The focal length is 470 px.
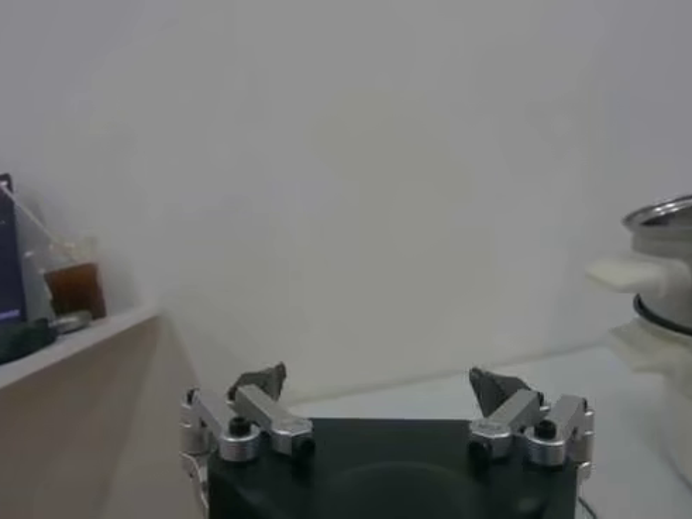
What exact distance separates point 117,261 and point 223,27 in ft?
1.35

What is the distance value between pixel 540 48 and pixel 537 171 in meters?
0.17

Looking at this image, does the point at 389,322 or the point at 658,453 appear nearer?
the point at 658,453

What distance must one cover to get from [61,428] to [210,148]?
1.905 feet

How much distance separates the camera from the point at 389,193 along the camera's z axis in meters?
0.70

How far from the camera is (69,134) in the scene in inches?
29.92

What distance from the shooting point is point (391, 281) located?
0.72m

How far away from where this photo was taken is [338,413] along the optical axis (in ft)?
2.27

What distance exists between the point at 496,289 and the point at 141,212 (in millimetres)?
578

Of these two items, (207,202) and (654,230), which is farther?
(207,202)

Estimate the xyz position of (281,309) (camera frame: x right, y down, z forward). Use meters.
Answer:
(-0.104, 0.081, 0.754)

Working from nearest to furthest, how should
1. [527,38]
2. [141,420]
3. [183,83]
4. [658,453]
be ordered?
1. [658,453]
2. [527,38]
3. [183,83]
4. [141,420]

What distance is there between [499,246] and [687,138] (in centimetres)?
29.4

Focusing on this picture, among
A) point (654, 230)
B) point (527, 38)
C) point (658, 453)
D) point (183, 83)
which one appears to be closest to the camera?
point (654, 230)

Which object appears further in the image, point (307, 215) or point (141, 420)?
point (141, 420)

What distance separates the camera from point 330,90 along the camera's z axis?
0.69m

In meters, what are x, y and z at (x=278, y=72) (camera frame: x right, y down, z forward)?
(-0.101, -0.278, 0.695)

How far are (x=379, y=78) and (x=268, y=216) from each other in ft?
0.87

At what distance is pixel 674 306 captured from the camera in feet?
1.02

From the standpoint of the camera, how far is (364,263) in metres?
0.72

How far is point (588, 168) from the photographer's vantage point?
2.138ft

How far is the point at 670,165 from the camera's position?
0.64m

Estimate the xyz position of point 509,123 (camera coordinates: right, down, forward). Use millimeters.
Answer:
(235, -195, 658)
